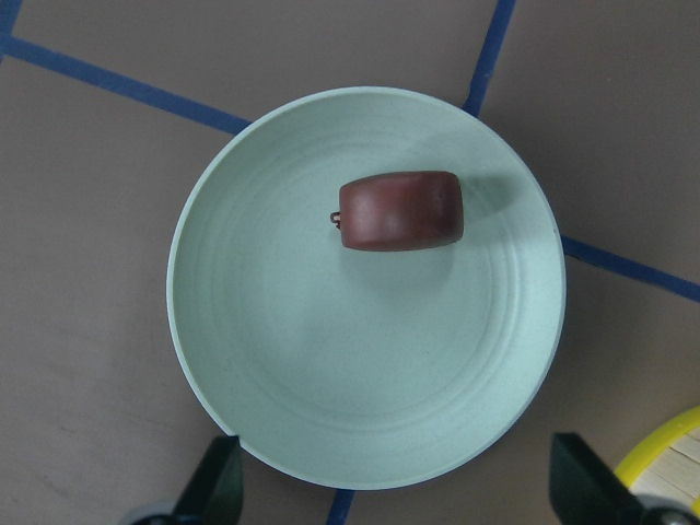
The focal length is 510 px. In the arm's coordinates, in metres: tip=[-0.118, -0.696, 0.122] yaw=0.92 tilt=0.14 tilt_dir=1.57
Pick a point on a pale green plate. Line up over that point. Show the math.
Pale green plate: pixel (361, 369)
Where the gripper would land: (353, 367)
Gap right in the image ≈ 0.003 m
Gap up in the image ≈ -0.001 m
Image right, in the arm's axes = (cos(yaw), sin(yaw)) = (cos(0.92), sin(0.92)) = (0.606, 0.796)
Image up, in the arm's axes = (-sin(yaw), cos(yaw)) = (-0.796, 0.606)
Move = gap right * image right + gap up * image up = 0.003 * (0.606, 0.796) + (-0.001) * (-0.796, 0.606) = (0.003, 0.002) m
New position = tip + move = (-0.118, -0.696) + (0.003, 0.002) = (-0.115, -0.694) m
Length of the move = sqrt(0.003^2 + 0.002^2) = 0.004 m
Lined up before the move (within 0.02 m)? 0.004 < 0.02, so yes
